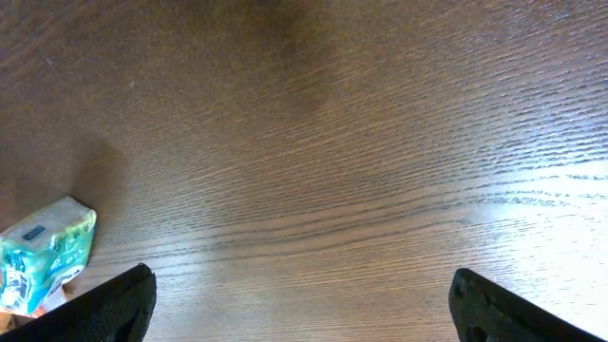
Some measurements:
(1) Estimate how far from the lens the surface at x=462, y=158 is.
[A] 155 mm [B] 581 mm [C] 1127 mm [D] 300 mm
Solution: [A]
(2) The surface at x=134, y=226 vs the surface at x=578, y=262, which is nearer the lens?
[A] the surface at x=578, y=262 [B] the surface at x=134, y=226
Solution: [A]
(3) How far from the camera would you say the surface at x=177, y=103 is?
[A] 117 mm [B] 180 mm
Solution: [B]
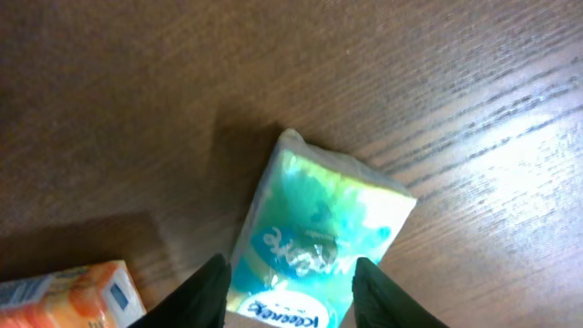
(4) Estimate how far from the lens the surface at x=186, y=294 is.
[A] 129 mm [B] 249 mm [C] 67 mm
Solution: [C]
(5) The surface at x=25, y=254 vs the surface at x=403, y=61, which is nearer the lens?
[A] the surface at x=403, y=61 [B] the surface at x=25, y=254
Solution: [A]
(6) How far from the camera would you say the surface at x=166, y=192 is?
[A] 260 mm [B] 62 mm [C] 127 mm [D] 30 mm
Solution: [C]
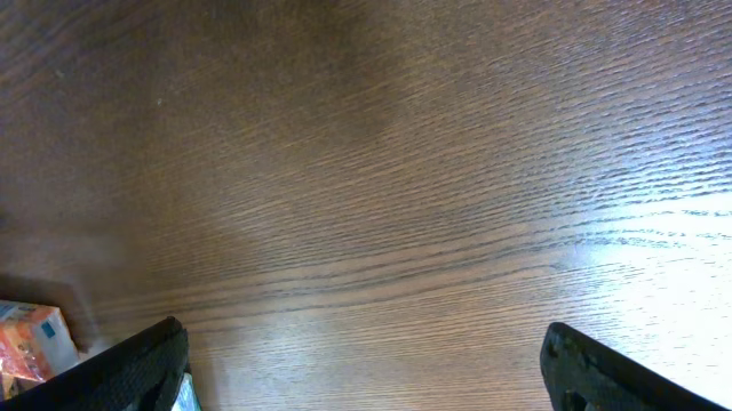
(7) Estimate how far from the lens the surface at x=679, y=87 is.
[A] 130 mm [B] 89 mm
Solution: [A]
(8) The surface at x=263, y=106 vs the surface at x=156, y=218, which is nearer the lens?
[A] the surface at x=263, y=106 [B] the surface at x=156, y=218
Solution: [A]
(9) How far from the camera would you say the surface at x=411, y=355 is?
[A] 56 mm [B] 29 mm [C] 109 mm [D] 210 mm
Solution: [D]
